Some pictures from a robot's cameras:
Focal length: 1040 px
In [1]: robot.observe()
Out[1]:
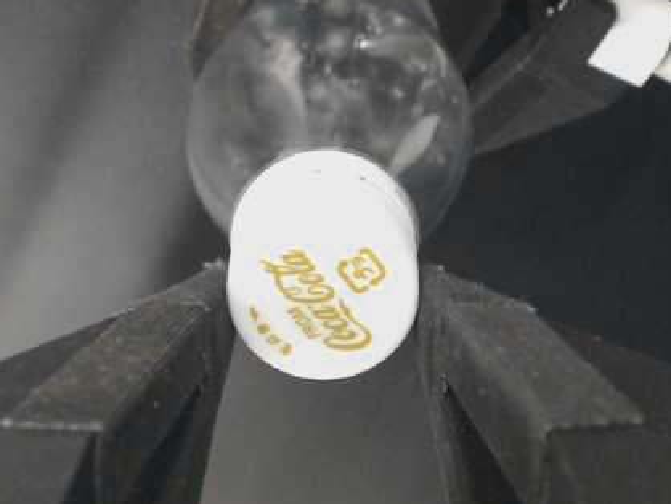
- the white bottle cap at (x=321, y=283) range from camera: 15.4 cm
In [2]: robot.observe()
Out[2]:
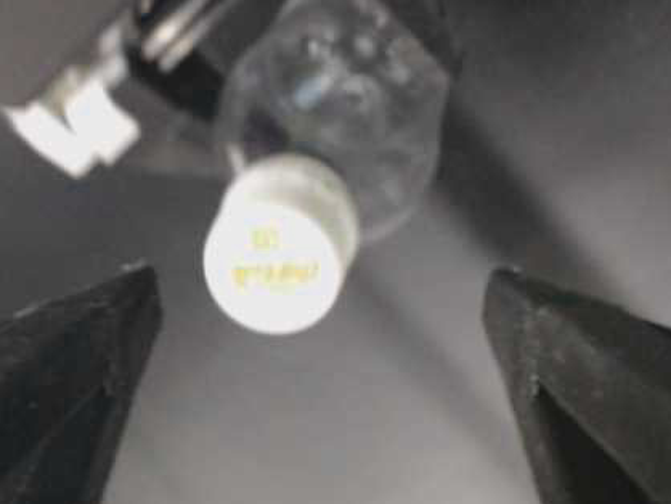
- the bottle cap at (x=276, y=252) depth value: 22.6 cm
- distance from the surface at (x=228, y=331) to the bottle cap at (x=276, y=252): 24.4 cm
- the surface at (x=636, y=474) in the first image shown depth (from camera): 8.1 cm
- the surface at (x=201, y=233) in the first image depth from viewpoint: 36.6 cm
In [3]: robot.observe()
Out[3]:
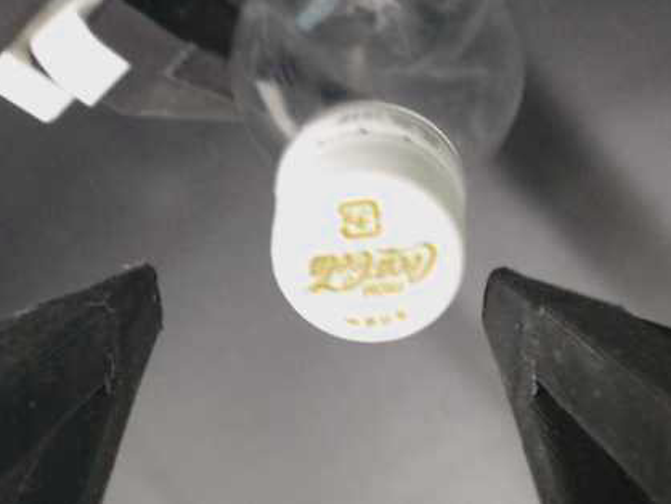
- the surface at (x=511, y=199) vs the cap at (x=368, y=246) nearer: The cap at (x=368, y=246)
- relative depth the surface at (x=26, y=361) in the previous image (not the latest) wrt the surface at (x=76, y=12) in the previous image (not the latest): -10.0 cm
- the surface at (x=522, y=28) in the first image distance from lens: 26.0 cm
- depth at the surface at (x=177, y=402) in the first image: 12.4 cm
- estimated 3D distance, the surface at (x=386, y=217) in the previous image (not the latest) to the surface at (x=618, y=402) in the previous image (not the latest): 18.1 cm
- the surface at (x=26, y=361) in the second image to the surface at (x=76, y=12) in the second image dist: 11.8 cm
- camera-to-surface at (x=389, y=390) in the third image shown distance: 41.6 cm
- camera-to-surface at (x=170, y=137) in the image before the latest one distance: 32.2 cm
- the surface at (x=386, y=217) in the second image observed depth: 29.0 cm
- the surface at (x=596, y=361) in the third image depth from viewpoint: 11.8 cm
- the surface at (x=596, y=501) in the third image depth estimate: 12.4 cm
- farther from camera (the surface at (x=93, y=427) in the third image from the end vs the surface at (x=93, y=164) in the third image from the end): The surface at (x=93, y=164) in the third image from the end
